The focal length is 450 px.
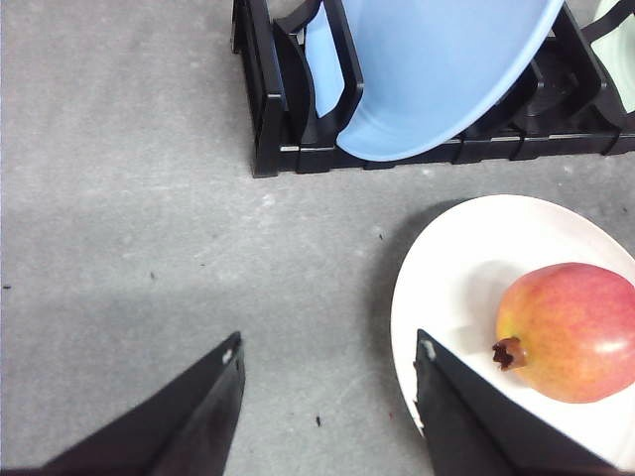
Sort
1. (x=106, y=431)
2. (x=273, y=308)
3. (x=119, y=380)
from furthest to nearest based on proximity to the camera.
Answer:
(x=273, y=308) > (x=119, y=380) > (x=106, y=431)

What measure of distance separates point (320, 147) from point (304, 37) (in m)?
0.096

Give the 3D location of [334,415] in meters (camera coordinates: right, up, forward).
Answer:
(0.003, -0.101, 0.257)

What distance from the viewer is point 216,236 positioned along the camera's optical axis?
283 millimetres

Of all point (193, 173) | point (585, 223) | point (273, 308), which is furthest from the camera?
point (585, 223)

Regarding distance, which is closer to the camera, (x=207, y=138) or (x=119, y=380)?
(x=119, y=380)

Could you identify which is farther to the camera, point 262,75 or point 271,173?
point 271,173

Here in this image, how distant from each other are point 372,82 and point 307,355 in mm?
188

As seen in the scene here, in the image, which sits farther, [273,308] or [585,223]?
[585,223]

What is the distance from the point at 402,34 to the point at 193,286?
0.687 ft

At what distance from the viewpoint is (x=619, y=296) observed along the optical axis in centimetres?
23.0

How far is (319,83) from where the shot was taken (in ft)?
1.060

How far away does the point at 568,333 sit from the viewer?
22.6cm

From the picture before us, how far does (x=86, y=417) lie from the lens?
22.8cm

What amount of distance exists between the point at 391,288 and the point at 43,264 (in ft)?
0.677

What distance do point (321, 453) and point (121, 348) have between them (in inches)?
4.84

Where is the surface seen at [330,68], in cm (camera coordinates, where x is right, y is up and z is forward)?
(0.0, 12.1, 32.3)

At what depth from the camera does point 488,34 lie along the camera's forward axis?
0.734 ft

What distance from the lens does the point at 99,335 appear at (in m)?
0.245

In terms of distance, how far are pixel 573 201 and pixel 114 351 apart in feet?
1.140

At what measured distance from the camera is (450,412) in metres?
0.093

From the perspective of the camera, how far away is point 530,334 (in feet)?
0.787

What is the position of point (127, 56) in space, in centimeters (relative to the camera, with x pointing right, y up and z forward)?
(-14.4, 12.9, 32.1)
